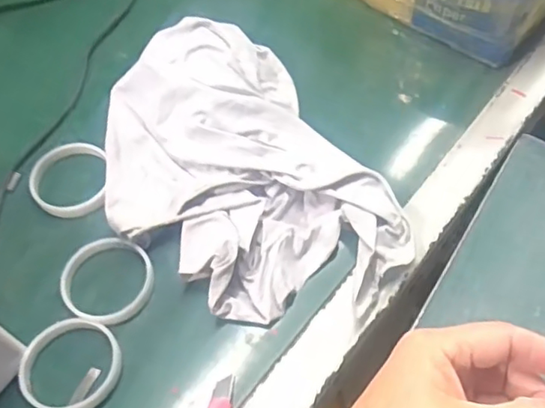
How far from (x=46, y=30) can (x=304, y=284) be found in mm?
474

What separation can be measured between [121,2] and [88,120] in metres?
0.19

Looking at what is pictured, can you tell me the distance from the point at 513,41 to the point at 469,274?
0.977 ft

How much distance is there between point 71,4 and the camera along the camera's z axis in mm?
798

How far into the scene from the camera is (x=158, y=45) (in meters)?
0.69

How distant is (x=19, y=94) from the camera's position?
71.7cm

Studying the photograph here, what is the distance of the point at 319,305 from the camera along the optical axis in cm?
56.1

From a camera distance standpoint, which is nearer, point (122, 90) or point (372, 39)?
point (122, 90)

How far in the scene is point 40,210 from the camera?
636 millimetres

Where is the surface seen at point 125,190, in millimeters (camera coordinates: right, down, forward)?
(-149, -14, 624)

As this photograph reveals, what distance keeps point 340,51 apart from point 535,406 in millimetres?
592

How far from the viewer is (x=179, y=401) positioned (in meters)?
0.53

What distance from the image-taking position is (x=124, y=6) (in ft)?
2.61

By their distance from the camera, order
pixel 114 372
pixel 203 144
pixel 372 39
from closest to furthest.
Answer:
pixel 114 372
pixel 203 144
pixel 372 39

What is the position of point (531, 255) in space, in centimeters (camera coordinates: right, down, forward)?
(26.3, 5.3, 58.5)

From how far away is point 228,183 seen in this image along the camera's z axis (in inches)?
23.61

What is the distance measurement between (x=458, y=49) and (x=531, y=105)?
12.1cm

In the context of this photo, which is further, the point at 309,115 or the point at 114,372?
the point at 309,115

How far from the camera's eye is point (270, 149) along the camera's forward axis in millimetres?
634

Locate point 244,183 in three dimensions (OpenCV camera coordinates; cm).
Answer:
(-2.7, -2.1, 60.4)

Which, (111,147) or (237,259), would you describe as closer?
(237,259)

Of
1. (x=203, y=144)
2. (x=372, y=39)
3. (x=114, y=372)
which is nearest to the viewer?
(x=114, y=372)

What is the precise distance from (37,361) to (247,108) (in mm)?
319
